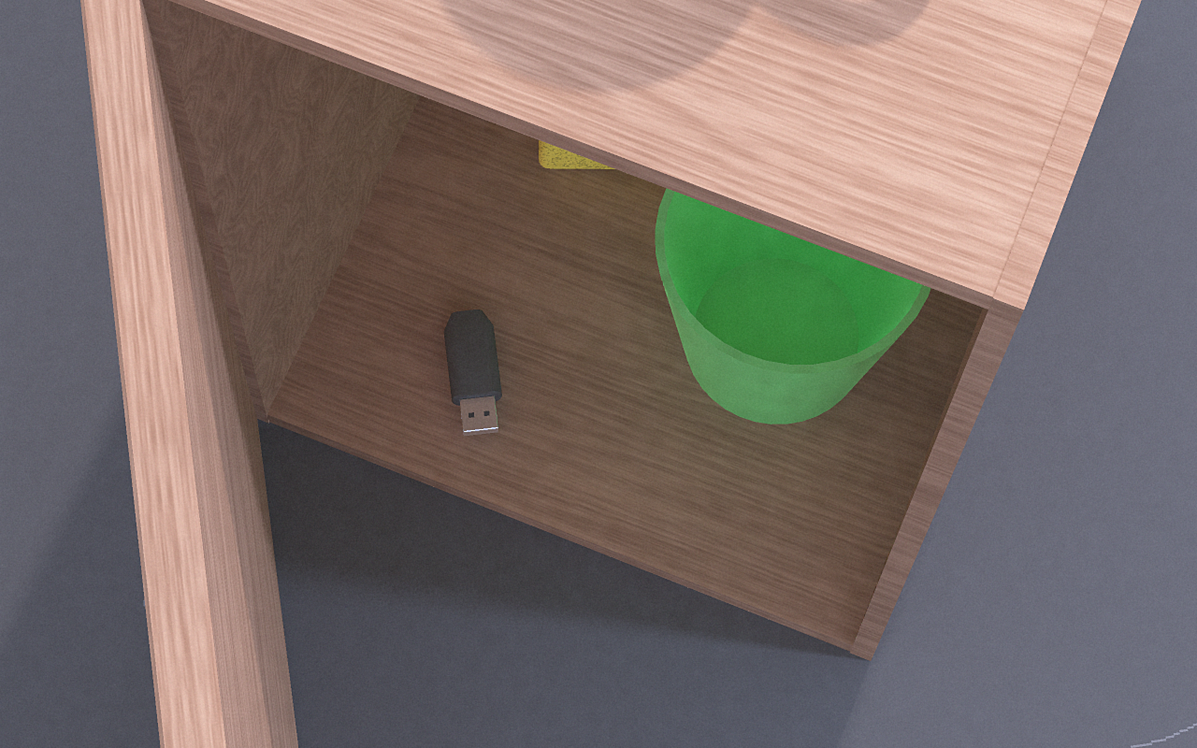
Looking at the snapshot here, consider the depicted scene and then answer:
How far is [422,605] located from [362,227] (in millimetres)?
138

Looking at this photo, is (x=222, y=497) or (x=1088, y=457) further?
(x=1088, y=457)

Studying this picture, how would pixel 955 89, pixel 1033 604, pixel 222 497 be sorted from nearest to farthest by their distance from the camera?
1. pixel 955 89
2. pixel 222 497
3. pixel 1033 604

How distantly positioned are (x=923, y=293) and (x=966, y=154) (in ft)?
0.743

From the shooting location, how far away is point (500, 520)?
0.940 metres

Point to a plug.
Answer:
(473, 370)

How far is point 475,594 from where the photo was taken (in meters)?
0.930

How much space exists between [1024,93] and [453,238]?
34.9cm

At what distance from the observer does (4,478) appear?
3.088ft

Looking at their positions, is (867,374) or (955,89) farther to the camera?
(867,374)

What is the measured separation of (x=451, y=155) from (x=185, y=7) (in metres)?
0.292

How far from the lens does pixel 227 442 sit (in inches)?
29.88

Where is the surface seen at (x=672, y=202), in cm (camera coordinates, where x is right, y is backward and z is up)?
(2.4, -88.6, 5.5)

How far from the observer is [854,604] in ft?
3.031

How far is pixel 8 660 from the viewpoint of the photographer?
0.918m

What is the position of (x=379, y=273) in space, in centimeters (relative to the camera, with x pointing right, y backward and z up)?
(-7.7, -96.3, 3.5)

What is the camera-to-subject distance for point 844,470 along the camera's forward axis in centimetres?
94.1

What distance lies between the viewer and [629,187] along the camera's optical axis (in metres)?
0.977
